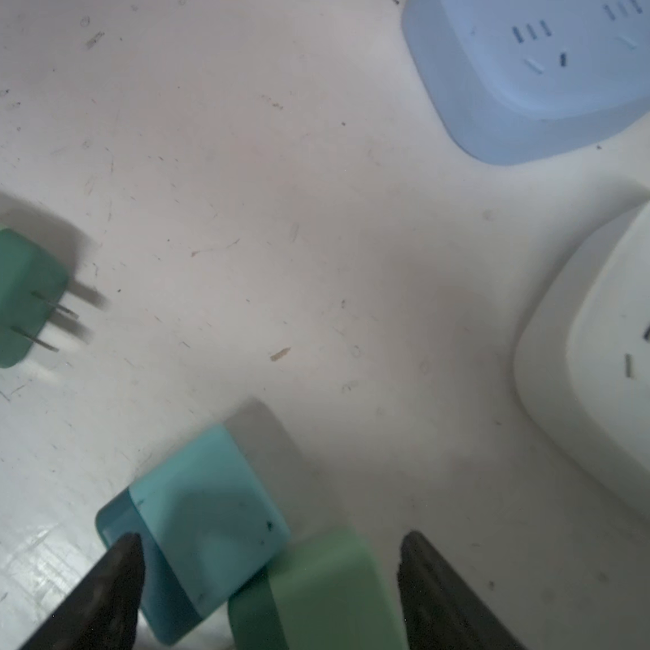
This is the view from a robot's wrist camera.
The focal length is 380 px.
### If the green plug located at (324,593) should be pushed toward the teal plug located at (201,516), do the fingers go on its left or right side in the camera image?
right

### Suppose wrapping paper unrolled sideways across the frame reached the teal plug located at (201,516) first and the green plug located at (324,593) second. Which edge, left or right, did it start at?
left

